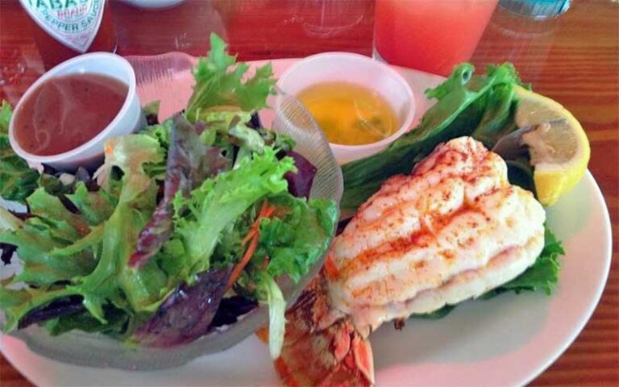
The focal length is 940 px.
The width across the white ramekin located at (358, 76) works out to 69mm.
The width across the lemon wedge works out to 29mm.
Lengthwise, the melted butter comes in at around 56mm.
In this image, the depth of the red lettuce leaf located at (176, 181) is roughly 389mm.
